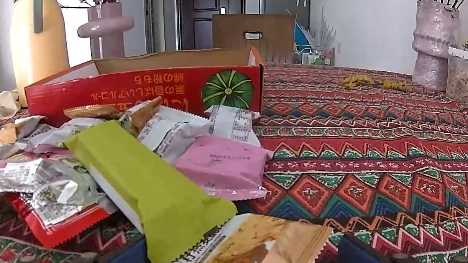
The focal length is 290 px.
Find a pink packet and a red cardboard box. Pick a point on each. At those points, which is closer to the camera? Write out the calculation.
Pink packet: pixel (227, 167), depth ~ 19.7 cm
Red cardboard box: pixel (191, 81), depth ~ 29.9 cm
Comparison: 19.7 < 29.9
Closer to the camera: pink packet
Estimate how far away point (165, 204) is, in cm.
14.6
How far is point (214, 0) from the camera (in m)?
4.10
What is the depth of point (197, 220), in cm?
14.7
